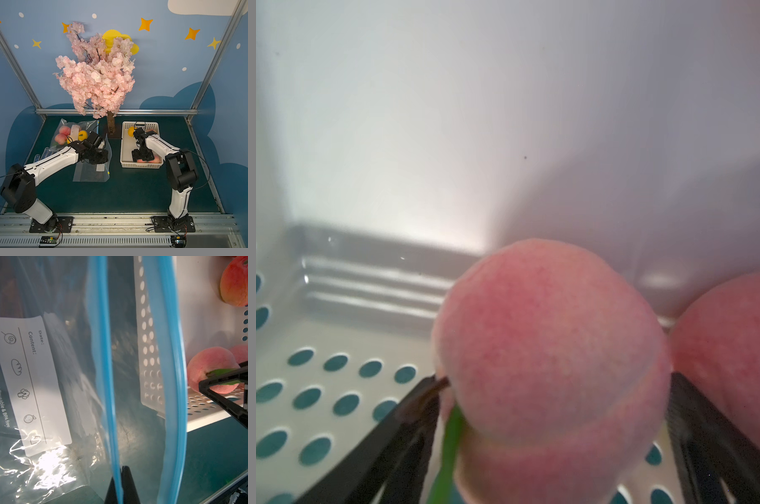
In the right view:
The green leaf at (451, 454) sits 32 mm from the gripper's fingertips.
